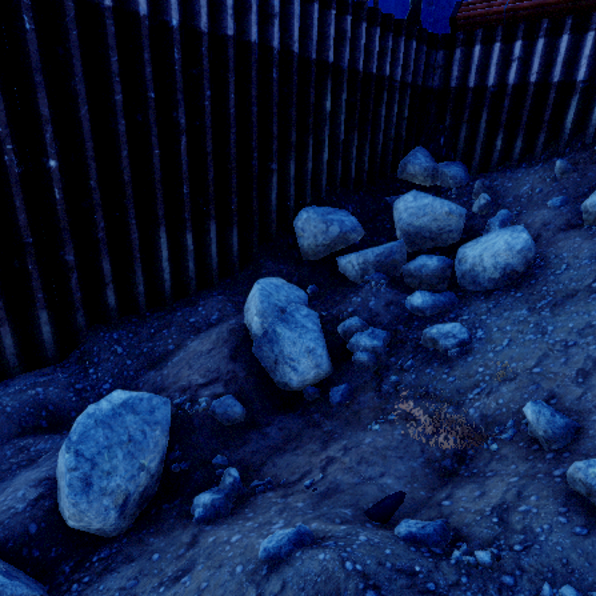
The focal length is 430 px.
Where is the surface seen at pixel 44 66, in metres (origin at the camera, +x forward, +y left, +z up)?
(5.89, 3.25, 2.96)

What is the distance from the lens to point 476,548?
9.82ft

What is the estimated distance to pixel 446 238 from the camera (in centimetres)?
876

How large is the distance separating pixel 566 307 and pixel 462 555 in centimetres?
423

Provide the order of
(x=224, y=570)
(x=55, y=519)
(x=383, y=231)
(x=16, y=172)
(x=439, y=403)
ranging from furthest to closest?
(x=383, y=231) → (x=16, y=172) → (x=439, y=403) → (x=55, y=519) → (x=224, y=570)

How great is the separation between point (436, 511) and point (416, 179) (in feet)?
30.0

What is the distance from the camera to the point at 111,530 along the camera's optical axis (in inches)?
166

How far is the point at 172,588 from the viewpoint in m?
3.47

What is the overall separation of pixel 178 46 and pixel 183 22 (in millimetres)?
443

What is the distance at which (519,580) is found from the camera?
2.60m

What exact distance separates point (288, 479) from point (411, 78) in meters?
10.4

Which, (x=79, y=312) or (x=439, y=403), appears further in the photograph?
(x=79, y=312)

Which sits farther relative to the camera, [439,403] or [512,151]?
[512,151]

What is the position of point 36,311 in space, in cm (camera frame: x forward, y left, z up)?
(643, 382, -23)

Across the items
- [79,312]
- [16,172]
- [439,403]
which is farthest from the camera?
[79,312]

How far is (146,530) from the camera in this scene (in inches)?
175

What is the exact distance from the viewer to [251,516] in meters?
4.17

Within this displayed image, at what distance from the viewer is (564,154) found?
386 inches

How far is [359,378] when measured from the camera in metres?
6.18

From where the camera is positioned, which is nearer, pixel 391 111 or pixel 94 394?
pixel 94 394

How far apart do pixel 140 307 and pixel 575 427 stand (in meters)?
6.56

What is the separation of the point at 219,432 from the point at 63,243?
364 centimetres

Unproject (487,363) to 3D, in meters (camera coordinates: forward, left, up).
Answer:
(5.36, -2.45, -0.86)
